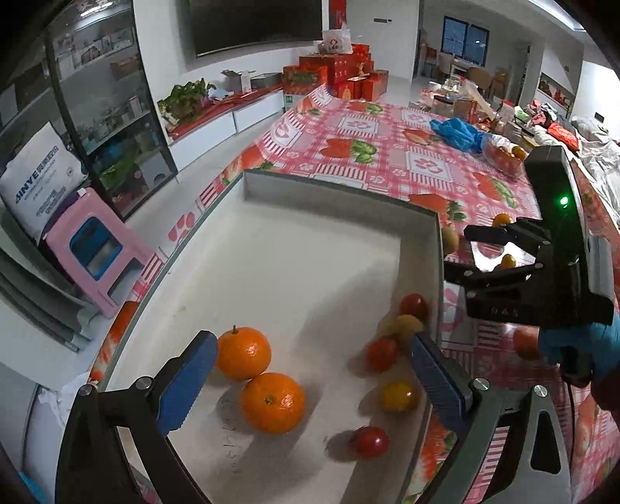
> How far away does point (x=383, y=465) sit from the point where this was shot? No need to be exact. Say it as you would aloud.
eleven centimetres
> Can you tell how far the small brown fruit at pixel (x=405, y=323) is from the camera? No need to be exact. Say it as you would aloud.
fifteen centimetres
> Tell me the distance from the viewpoint to point (x=320, y=271). No need to be exact. Say it as you would aloud.
twenty-one centimetres
> distance from point (x=383, y=465) to the small brown fruit at pixel (x=405, y=323)? No need to be exact. Say it as you would aloud.
ten centimetres
> Give me the range from the camera to point (x=481, y=323). No need to be exact. Say it as you would aloud.
seventeen centimetres
> For this image, is the camera closer to point (x=316, y=133) or not, when compared with point (x=477, y=260)? Write 1 for yes and 0 for no.
0
> distance camera the grey-walled white tray at pixel (x=341, y=190)
No need to be exact. Say it as you would aloud.
twenty-three centimetres
> Along the viewing direction, how far away is point (x=250, y=108)? No need to be exact. Say it as you would aloud.
one hundred forty-seven centimetres
